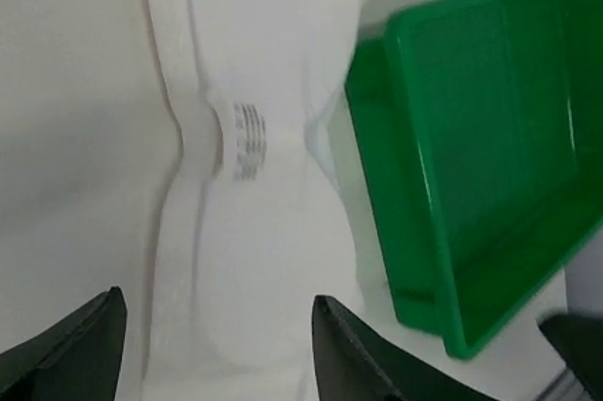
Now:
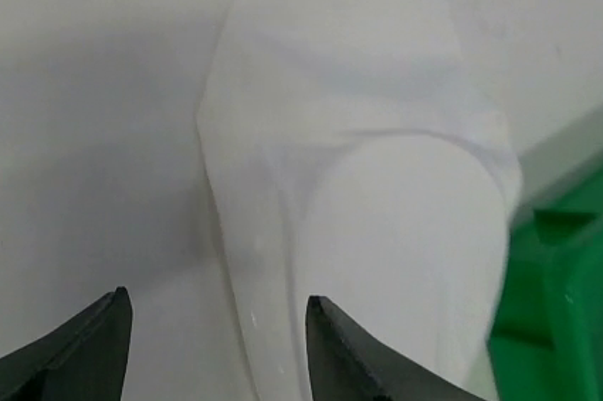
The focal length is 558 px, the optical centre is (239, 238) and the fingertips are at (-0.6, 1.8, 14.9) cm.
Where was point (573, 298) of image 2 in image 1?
[401, 37]
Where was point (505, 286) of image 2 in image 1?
[358, 50]
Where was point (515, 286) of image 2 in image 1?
[368, 62]
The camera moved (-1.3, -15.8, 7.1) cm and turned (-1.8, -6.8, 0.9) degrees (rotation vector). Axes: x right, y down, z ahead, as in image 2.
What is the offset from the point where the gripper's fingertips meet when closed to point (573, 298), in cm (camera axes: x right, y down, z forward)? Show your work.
In image 1: (401, 37)
Lens distortion: small
Corrected for the turn = (401, 37) rotated by (1.8, 6.8, -0.9) degrees = (475, 5)
Parallax in y = 5 - 298 = -293 px
Pixels from centre = 5 - 238 = -233 px
Depth = (focal length × move down - pixels from centre × move ahead) / parallax = (558 × (-15.8) - (-233) × 7.1) / (-293) = (-8816.4 - (-1654.3)) / (-293) = -7162.1 / (-293) = 24.4 cm
Right of the camera ≈ 14.8 cm
Down from the camera ≈ 2.6 cm
From the fingertips = (right, down, depth) - fingertips = (14.8, 2.6, 24.4) - (-0.6, 1.8, 14.9) = (15.4, 0.8, 9.5) cm
Would the fingertips close on that exact spot? no
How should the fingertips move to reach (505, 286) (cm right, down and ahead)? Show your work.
In image 1: (358, 50)
Lens distortion: small
Corrected for the turn = (358, 50) rotated by (1.8, 6.8, -0.9) degrees = (428, 21)
Parallax in y = 21 - 286 = -265 px
Pixels from centre = 21 - 238 = -217 px
Depth = (focal length × move down - pixels from centre × move ahead) / parallax = (558 × (-15.8) - (-217) × 7.1) / (-265) = (-8816.4 - (-1540.7)) / (-265) = -7275.7 / (-265) = 27.5 cm
Right of the camera ≈ 13.3 cm
Down from the camera ≈ 2.4 cm
From the fingertips = (right, down, depth) - fingertips = (13.3, 2.4, 27.5) - (-0.6, 1.8, 14.9) = (13.9, 0.6, 12.6) cm
Would the fingertips close on that exact spot? no
